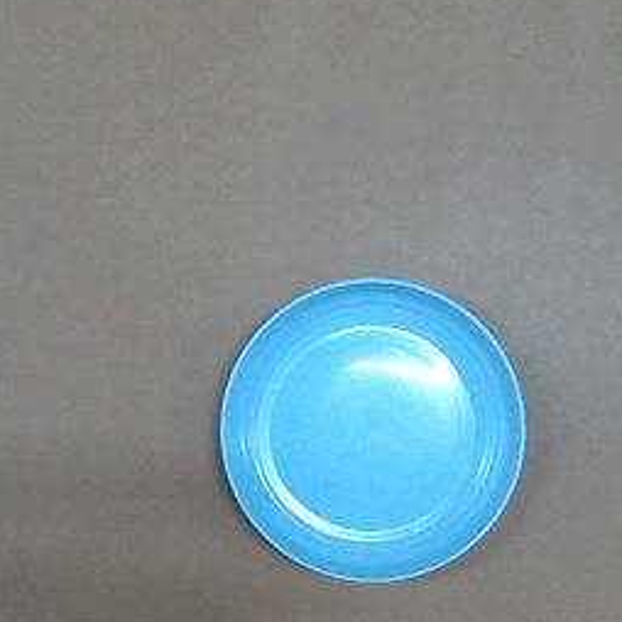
Query: Grasp planning: width of the blue plate at column 370, row 405?
Result: 7.7 inches
Query: Estimate how far from the lens the blue plate at column 370, row 405 is.
Result: 24.7 inches
